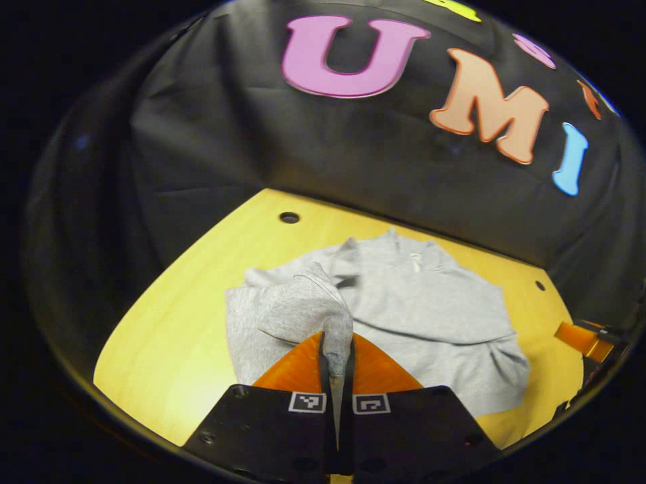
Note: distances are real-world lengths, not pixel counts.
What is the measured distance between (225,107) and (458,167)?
2.011 ft

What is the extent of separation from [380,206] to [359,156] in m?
0.156

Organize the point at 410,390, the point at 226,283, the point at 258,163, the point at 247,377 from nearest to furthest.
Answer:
the point at 410,390
the point at 247,377
the point at 226,283
the point at 258,163

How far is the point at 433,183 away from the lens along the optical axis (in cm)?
46.0

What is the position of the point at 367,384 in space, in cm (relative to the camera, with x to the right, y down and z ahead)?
(1.8, 7.3, 7.5)

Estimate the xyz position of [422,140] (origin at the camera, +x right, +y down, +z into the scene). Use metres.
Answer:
(0.223, -0.268, 0.403)

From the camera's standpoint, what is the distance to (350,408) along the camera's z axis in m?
0.058

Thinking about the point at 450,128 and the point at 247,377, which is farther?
the point at 450,128

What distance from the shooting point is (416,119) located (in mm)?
375

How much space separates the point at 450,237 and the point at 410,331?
0.396 meters

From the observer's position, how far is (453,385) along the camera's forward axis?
186 millimetres

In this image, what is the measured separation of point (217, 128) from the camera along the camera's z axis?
445mm

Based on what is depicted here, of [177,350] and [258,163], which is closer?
[177,350]

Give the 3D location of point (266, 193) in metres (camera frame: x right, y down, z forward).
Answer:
(-0.157, -0.151, 0.571)

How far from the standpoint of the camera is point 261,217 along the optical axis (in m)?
0.473

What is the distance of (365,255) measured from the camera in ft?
1.348

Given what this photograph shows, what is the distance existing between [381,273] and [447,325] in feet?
0.521

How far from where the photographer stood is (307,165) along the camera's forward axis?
0.514m

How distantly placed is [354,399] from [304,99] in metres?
0.564

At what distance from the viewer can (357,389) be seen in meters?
0.072

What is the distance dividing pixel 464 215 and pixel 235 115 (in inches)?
26.70

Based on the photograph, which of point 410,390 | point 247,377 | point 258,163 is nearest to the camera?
point 410,390
